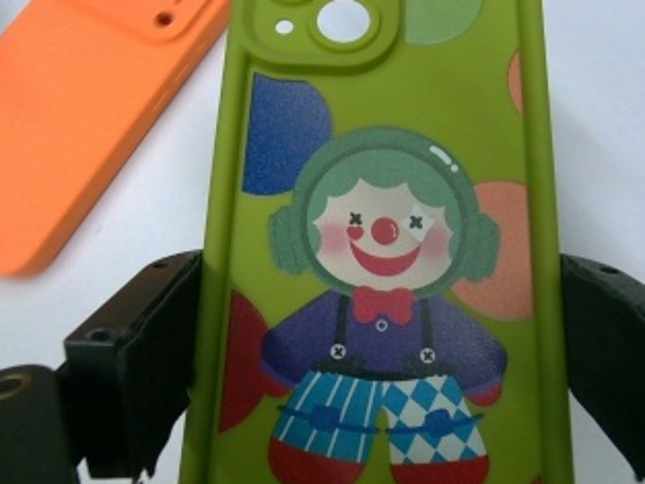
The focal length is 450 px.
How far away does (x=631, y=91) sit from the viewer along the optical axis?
0.172 meters

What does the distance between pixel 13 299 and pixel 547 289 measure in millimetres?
184

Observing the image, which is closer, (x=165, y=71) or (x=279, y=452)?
(x=279, y=452)

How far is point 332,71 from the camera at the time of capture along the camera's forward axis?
9.0 centimetres

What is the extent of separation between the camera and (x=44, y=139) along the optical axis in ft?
0.574

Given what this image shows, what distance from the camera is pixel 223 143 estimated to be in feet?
0.284

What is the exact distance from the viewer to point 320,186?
85 mm

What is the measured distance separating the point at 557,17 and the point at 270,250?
175 mm

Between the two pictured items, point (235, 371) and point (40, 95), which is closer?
point (235, 371)

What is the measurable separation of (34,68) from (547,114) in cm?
19.4

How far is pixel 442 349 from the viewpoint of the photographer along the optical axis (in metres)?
0.077

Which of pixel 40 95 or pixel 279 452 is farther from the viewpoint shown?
pixel 40 95

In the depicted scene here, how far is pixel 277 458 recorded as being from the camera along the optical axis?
0.075 m

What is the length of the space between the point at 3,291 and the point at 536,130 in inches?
7.51

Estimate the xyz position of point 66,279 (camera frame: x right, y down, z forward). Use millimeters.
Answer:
(-98, 14, 172)

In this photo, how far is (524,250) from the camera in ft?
0.266

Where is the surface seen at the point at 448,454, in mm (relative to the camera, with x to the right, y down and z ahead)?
(21, 35, 74)

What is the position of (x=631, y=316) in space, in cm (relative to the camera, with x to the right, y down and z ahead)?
(4.5, 1.1, 6.4)

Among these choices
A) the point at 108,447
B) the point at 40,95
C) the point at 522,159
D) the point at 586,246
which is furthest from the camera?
the point at 40,95

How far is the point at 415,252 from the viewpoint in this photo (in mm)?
81

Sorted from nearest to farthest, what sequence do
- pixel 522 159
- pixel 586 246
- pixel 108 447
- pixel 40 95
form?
pixel 108 447, pixel 522 159, pixel 586 246, pixel 40 95

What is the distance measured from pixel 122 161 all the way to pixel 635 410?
179mm

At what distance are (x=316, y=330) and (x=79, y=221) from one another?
0.443ft
